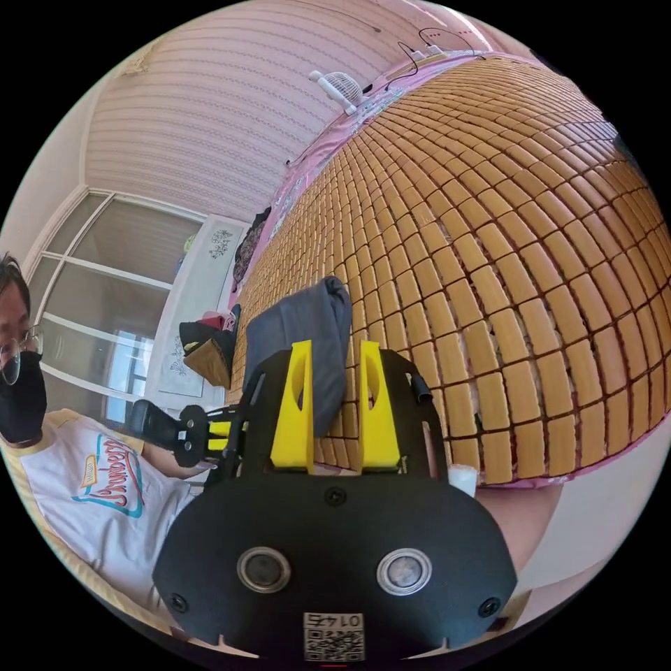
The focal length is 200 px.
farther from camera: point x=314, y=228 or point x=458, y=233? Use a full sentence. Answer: As for point x=314, y=228 and point x=458, y=233, the farther away is point x=314, y=228.
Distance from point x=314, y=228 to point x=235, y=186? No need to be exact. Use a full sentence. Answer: The vector from point x=235, y=186 to point x=314, y=228 has a length of 164cm.
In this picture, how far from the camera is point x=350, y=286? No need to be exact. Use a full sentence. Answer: Measured from the camera, point x=350, y=286 is 24cm away.
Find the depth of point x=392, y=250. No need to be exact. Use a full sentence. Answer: From the lens, point x=392, y=250 is about 19cm away.
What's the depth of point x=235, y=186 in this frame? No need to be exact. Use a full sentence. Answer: The estimated depth of point x=235, y=186 from the camera is 125cm.
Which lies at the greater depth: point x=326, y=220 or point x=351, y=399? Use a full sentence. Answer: Between point x=326, y=220 and point x=351, y=399, the more distant from the lens is point x=326, y=220.
